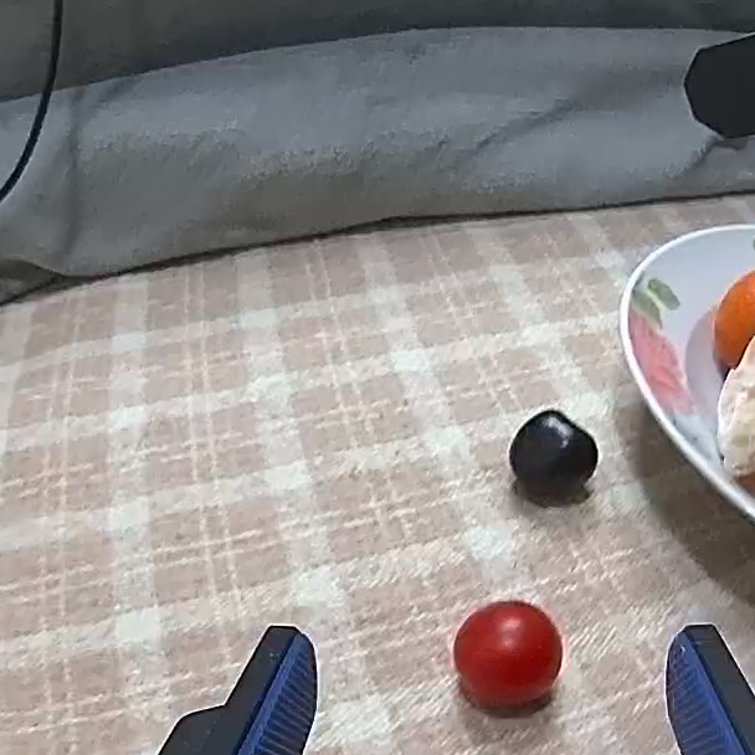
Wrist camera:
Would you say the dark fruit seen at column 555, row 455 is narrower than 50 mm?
Yes.
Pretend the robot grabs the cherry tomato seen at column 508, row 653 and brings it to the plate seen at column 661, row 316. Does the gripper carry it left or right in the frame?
Right.
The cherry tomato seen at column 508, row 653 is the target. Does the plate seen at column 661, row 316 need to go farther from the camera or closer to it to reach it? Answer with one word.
Closer.
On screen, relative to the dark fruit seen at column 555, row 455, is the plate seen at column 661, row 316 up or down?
Up.
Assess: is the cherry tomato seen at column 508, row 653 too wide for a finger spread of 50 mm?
No.
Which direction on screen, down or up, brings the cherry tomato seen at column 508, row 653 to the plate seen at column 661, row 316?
Up.
